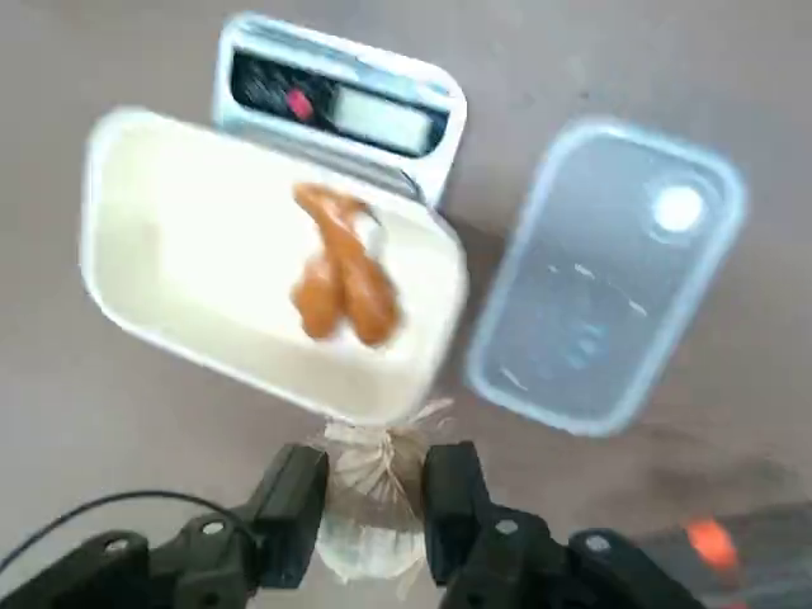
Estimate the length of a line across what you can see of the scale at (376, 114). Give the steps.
Actual size ≈ 15.3 cm
Edges: (217, 64), (459, 145)
Apparent size = sqrt((459 - 217)^2 + (145 - 64)^2) = 255 px
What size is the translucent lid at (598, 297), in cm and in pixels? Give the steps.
Actual size ≈ 19.3 cm
Edges: (548, 423), (664, 137)
Apparent size = sqrt((664 - 548)^2 + (423 - 137)^2) = 309 px
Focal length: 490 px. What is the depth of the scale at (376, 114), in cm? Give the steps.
Distance from the camera = focal length * actual size / apparent size = 490 * 15.3 / 255 = 29.4 cm
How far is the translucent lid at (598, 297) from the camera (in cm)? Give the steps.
Distance from the camera = focal length * actual size / apparent size = 490 * 19.3 / 309 = 30.6 cm
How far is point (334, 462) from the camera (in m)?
0.134
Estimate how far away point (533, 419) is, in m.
0.342
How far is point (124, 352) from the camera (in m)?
0.396
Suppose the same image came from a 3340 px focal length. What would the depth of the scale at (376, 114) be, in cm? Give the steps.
Distance from the camera = focal length * actual size / apparent size = 3340 * 15.3 / 255 = 200.4 cm
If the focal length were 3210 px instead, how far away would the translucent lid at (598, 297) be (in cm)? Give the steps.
Distance from the camera = focal length * actual size / apparent size = 3210 * 19.3 / 309 = 200.5 cm
